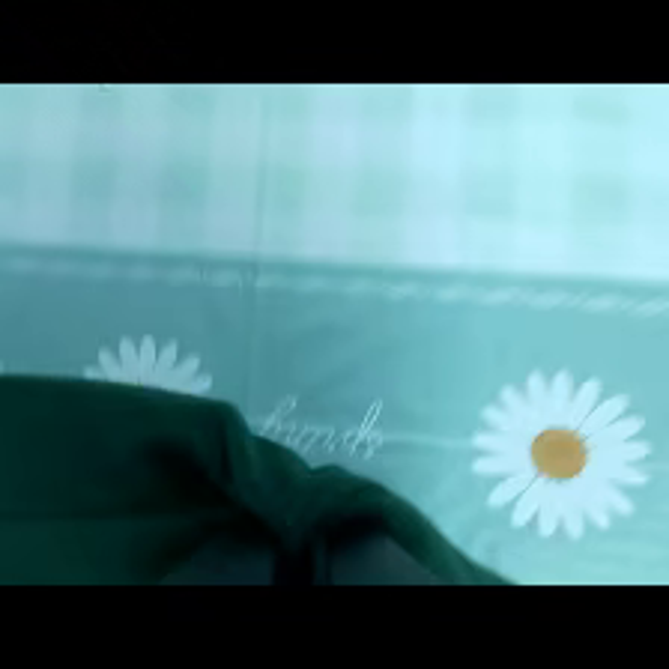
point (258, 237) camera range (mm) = 550
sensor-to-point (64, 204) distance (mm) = 576
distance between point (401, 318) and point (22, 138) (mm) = 354
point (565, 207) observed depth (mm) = 518
